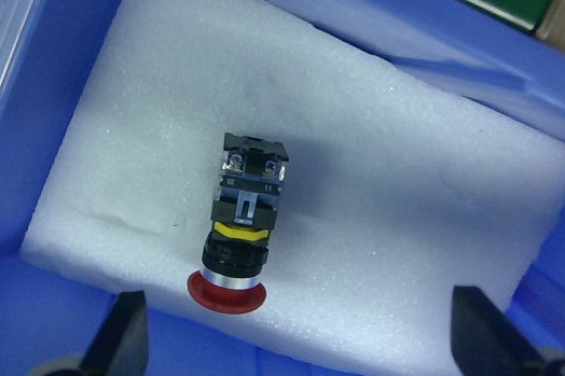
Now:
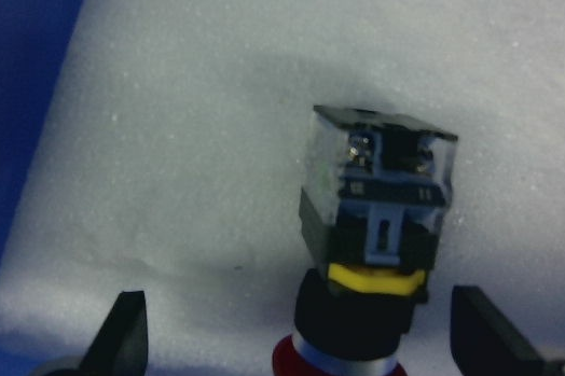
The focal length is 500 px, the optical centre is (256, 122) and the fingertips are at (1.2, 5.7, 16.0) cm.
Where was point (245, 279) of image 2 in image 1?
[179, 232]
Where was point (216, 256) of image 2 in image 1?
[162, 218]
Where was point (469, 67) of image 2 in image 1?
[324, 115]
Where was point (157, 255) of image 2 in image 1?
[128, 214]
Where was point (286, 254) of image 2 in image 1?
[205, 219]
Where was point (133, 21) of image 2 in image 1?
[122, 76]
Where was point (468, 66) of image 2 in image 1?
[324, 115]
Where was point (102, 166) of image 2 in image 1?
[98, 158]
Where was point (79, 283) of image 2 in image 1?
[80, 226]
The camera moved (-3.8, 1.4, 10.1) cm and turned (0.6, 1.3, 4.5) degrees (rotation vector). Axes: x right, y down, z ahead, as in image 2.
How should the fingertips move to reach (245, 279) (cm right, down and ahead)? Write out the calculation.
Same point in image 1: (179, 232)
Lens distortion: small
Without the rotation = (179, 232) rotated by (-0.6, -1.3, -4.5) degrees = (176, 244)
Parallax in x = 176 - 245 = -69 px
Pixels from centre = 176 - 256 = -80 px
Depth = (focal length × move right - pixels from centre × move ahead) / parallax = (500 × (-3.8) - (-80) × 10.1) / (-69) = (-1900 - (-808)) / (-69) = -1092 / (-69) = 15.8 cm
Right of the camera = (x - centre x) × depth / focal length = (245 - 256) × 15.8 / 500 = -0.3 cm
Down from the camera = (y - centre y) × depth / focal length = (279 - 122) × 15.8 / 500 = 5.0 cm
Offset = (right, down, depth) - fingertips = (-0.3, 5.0, 15.8) - (1.2, 5.7, 16.0) = (-1.5, -0.7, -0.2) cm
Is that point where the fingertips would close? yes
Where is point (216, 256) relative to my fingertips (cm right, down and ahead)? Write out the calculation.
Same point in image 1: (162, 218)
Lens distortion: small
Without the rotation = (162, 218) rotated by (-0.6, -1.3, -4.5) degrees = (158, 231)
Parallax in x = 158 - 216 = -58 px
Pixels from centre = 158 - 256 = -98 px
Depth = (focal length × move right - pixels from centre × move ahead) / parallax = (500 × (-3.8) - (-98) × 10.1) / (-58) = (-1900 - (-989.8)) / (-58) = -910.2 / (-58) = 15.7 cm
Right of the camera = (x - centre x) × depth / focal length = (216 - 256) × 15.7 / 500 = -1.3 cm
Down from the camera = (y - centre y) × depth / focal length = (256 - 122) × 15.7 / 500 = 4.2 cm
Offset = (right, down, depth) - fingertips = (-1.3, 4.2, 15.7) - (1.2, 5.7, 16.0) = (-2.5, -1.5, -0.3) cm
Is that point where the fingertips would close? maybe
